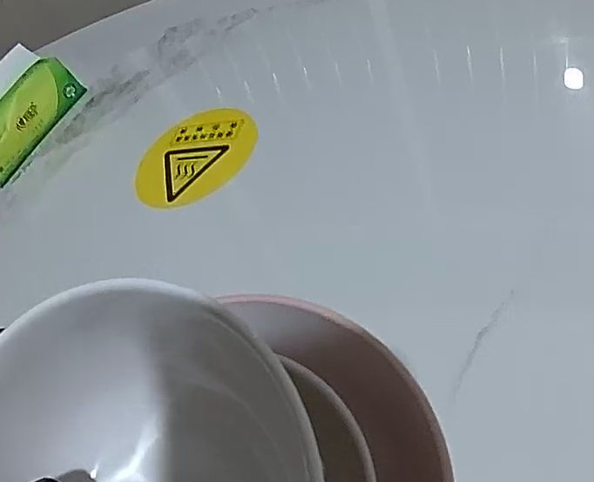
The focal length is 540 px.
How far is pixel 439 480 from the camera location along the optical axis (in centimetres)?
12.9

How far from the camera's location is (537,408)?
0.20 m

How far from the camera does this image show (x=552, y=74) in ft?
1.06

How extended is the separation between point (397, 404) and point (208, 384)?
5.5 centimetres

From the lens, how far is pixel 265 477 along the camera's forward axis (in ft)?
0.46

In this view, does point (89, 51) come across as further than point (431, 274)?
Yes

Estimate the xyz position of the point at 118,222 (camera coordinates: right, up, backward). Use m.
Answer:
(-0.126, 0.018, -0.372)

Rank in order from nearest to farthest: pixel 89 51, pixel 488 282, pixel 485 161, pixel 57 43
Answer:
pixel 488 282 → pixel 485 161 → pixel 89 51 → pixel 57 43

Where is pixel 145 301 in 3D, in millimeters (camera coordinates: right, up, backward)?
(-41, -15, -142)

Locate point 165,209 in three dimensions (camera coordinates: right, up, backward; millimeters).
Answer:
(-88, 24, -360)

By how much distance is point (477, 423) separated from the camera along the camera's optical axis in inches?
8.25

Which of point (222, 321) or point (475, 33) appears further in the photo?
point (475, 33)

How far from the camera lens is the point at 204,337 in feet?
0.46

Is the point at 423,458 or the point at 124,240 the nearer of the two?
the point at 423,458

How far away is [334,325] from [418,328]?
0.10m

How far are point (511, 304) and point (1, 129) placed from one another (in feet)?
1.55

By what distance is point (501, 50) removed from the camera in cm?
35.2

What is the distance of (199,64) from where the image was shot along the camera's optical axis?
1.536ft

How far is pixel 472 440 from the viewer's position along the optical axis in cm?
20.6

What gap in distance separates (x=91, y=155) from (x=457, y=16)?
0.32m

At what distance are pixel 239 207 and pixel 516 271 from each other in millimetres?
169

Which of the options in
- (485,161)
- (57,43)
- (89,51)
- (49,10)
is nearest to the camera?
(485,161)

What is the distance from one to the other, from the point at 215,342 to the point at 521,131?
0.24 metres
